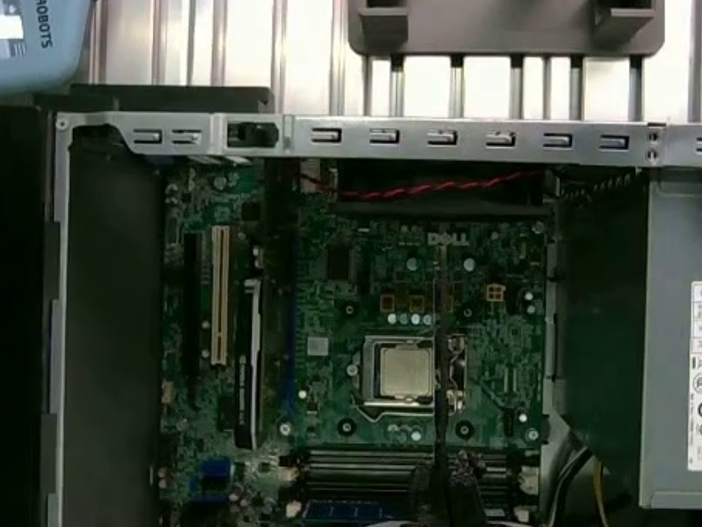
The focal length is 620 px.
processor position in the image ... (x=404, y=370)
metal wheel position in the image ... Not in this picture
